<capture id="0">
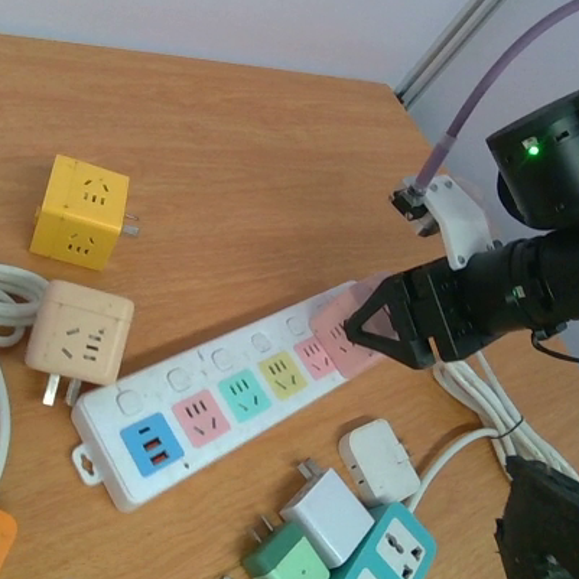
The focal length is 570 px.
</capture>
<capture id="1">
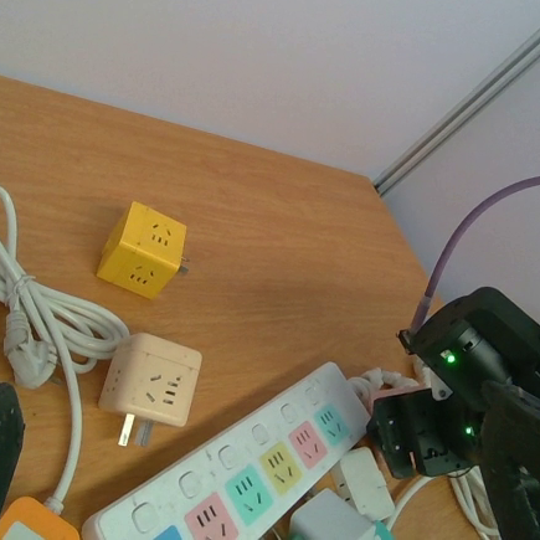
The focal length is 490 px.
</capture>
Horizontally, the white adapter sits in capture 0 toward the right.
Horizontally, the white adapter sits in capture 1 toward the left.
